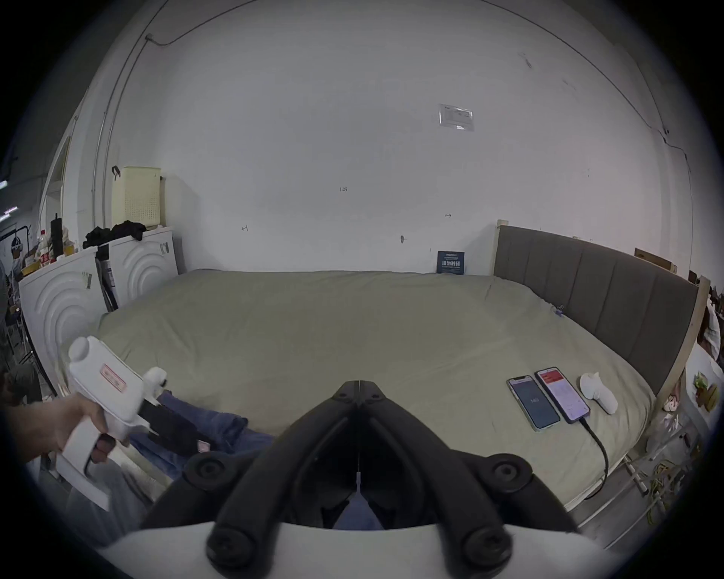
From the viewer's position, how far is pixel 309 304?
74.0cm

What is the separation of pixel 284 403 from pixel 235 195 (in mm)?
1319

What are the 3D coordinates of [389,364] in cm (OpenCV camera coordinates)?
(6.0, 16.3, 44.8)

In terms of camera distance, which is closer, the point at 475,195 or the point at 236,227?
the point at 475,195

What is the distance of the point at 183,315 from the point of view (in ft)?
1.948

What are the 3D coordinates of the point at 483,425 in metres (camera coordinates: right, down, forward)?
(0.208, 0.234, 0.282)

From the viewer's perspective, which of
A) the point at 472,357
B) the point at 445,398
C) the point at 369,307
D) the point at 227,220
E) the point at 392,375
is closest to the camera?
the point at 445,398

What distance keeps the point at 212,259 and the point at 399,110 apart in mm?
1550

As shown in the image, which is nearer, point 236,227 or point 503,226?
point 503,226

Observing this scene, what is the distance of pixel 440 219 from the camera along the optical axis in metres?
1.153

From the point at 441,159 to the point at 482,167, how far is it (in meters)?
0.275

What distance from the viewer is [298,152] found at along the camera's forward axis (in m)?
1.048

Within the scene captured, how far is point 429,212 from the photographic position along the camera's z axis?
3.746ft

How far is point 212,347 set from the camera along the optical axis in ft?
1.499

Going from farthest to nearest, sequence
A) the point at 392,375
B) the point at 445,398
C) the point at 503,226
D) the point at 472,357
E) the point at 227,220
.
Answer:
the point at 227,220, the point at 503,226, the point at 472,357, the point at 392,375, the point at 445,398

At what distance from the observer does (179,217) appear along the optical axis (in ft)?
3.832

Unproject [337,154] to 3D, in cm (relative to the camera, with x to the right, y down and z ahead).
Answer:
(-13.8, -76.5, 105.1)

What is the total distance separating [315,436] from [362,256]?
1.202 metres

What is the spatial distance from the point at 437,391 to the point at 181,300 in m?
0.997

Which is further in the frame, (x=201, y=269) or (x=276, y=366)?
(x=201, y=269)

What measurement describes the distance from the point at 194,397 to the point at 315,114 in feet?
4.625

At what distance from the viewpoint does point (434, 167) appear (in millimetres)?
1054

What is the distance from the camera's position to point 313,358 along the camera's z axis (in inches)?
18.14
